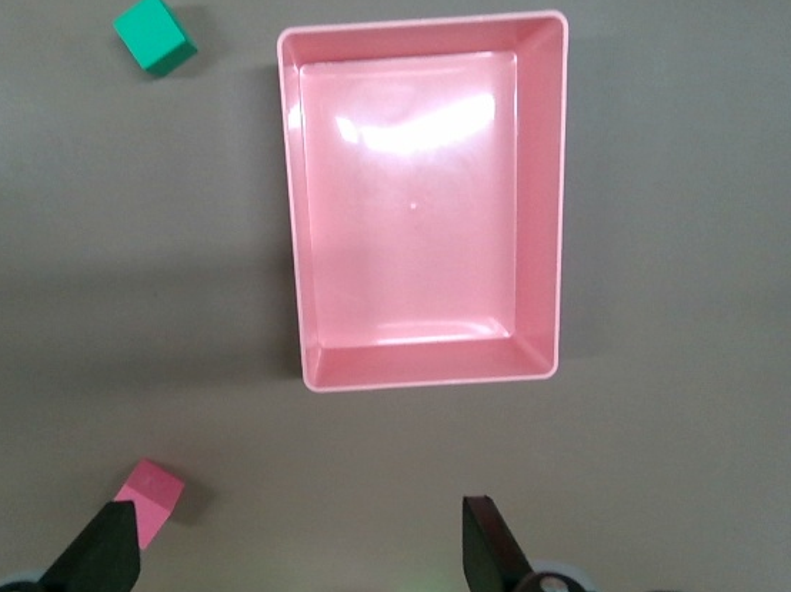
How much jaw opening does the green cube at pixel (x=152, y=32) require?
Approx. 2.0 in
